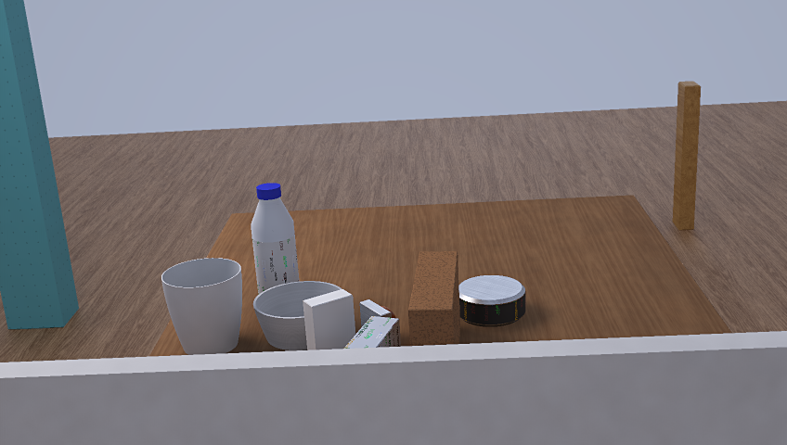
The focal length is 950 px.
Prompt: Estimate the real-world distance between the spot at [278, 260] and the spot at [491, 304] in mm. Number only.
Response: 271

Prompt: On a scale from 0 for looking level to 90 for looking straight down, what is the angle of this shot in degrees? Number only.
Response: 19

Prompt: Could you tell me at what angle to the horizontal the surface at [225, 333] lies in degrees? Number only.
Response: 78

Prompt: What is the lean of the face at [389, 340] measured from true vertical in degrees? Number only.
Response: 1

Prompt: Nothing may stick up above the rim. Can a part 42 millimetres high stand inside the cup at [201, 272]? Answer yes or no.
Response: yes

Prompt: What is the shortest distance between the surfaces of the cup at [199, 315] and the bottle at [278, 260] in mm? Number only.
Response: 60

